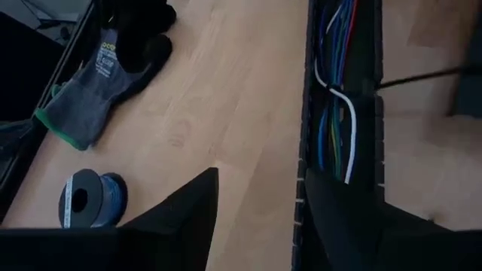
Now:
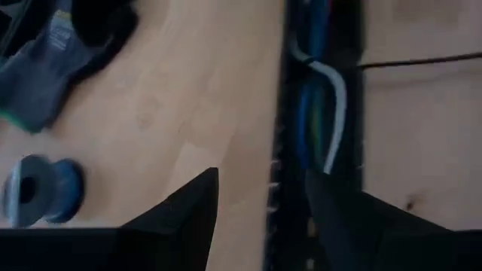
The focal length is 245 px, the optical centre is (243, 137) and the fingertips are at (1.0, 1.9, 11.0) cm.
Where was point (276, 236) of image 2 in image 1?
[302, 248]
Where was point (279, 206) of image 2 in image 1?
[303, 220]
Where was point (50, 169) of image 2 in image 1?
[99, 183]
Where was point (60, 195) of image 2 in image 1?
[106, 205]
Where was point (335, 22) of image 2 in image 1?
[353, 55]
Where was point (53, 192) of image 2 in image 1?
[101, 202]
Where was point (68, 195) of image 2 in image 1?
[112, 206]
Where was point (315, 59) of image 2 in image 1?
[336, 86]
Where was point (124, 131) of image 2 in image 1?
[160, 149]
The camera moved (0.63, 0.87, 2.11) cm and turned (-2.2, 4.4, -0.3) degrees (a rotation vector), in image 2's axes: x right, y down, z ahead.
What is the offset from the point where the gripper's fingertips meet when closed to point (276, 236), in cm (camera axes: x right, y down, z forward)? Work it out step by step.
Match in image 1: (302, 248)
Lens distortion: small
With the camera's turn undone = (302, 248) rotated by (2.2, -4.4, 0.3) degrees = (281, 236)
Shift in x = 281 - 276 = 5 px, too small to triangulate
Depth ≈ 17.0 cm
Right of the camera = (x - centre x) * depth / focal length = (276 - 243) * 17.0 / 245 = 2.3 cm
Down from the camera = (y - centre y) * depth / focal length = (236 - 137) * 17.0 / 245 = 6.9 cm
From the fingertips = (right, down, depth) - fingertips = (2.3, 6.9, 17.0) - (1.0, 1.9, 11.0) = (1.3, 5.0, 6.0) cm
If I closed now, would that point be between the fingertips? no
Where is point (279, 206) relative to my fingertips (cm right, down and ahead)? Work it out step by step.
Match in image 1: (303, 220)
Lens distortion: small
With the camera's turn undone = (303, 220) rotated by (2.2, -4.4, 0.3) degrees = (282, 209)
Shift in x = 282 - 279 = 3 px, too small to triangulate
Depth ≈ 17.3 cm
Right of the camera = (x - centre x) * depth / focal length = (279 - 243) * 17.3 / 245 = 2.5 cm
Down from the camera = (y - centre y) * depth / focal length = (206 - 137) * 17.3 / 245 = 4.9 cm
From the fingertips = (right, down, depth) - fingertips = (2.5, 4.9, 17.3) - (1.0, 1.9, 11.0) = (1.5, 3.0, 6.3) cm
If I closed now, would that point be between the fingertips? no
